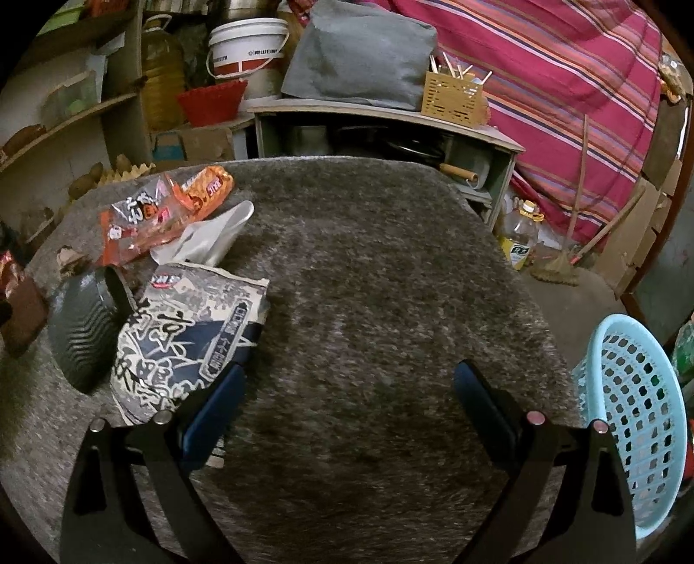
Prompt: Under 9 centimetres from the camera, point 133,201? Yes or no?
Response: No.

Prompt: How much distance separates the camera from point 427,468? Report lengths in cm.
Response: 10.9

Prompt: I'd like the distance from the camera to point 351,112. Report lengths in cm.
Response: 57.4

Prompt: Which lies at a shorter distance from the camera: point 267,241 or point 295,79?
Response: point 267,241

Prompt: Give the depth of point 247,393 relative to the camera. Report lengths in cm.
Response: 13.5

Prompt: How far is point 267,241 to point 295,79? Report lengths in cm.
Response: 82.2

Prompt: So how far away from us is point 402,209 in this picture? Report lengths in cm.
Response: 28.3

